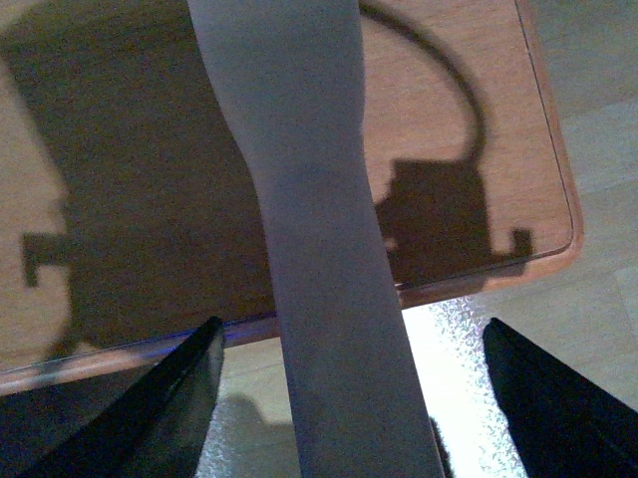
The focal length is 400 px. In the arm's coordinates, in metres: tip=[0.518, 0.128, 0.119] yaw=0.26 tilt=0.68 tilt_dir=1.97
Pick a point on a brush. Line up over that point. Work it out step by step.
Brush: pixel (319, 249)
Going straight down, the gripper lands at: (350, 332)
Gap right in the image ≈ -0.007 m
Gap up in the image ≈ 0.020 m
Image right, in the arm's axes = (cos(yaw), sin(yaw)) = (cos(0.26), sin(0.26)) = (0.966, 0.257)
Image up, in the arm's axes = (-sin(yaw), cos(yaw)) = (-0.257, 0.966)
Move = gap right × image right + gap up × image up = -0.007 × (0.966, 0.257) + 0.020 × (-0.257, 0.966) = (-0.012, 0.018) m
Target = tip + move = (0.518, 0.128) + (-0.012, 0.018) = (0.506, 0.146) m
Distance to move = √((-0.012)² + 0.018²) = 0.022 m
Lined up before the move (within 0.02 m)? 0.022 ≥ 0.02, so no
